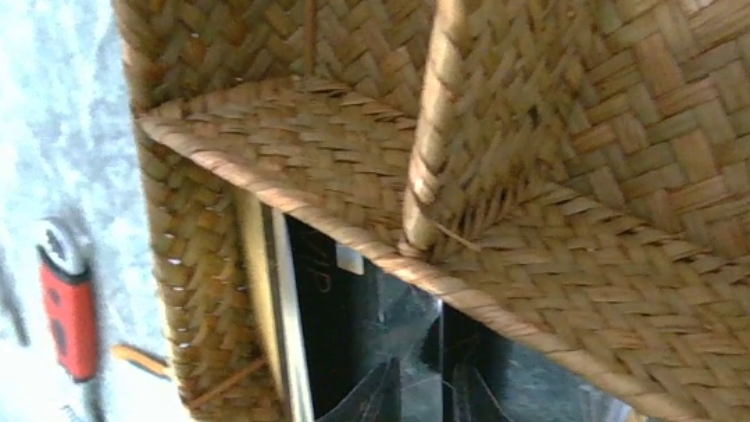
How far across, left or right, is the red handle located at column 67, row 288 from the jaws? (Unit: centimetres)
left 21.3 centimetres
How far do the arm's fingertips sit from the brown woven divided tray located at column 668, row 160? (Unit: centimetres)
7.6 centimetres
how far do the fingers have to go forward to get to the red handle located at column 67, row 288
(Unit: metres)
0.143 metres
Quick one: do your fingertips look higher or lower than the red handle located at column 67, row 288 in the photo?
lower
